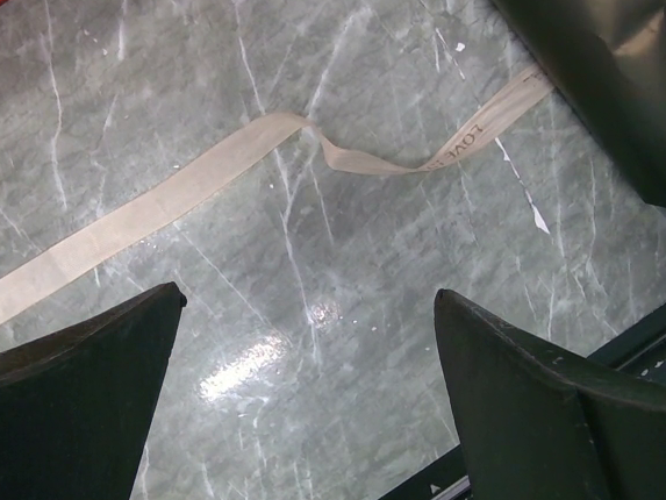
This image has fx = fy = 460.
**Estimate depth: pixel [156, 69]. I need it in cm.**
Roughly 29.2 cm.

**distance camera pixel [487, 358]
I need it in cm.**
It's about 10.3 cm away.

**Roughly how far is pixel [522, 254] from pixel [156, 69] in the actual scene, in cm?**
28.9 cm or so.

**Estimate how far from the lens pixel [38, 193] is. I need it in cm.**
It's 29.1 cm away.

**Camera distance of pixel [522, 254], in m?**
Roughly 0.343 m from the viewpoint.

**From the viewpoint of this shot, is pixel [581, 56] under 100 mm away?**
no

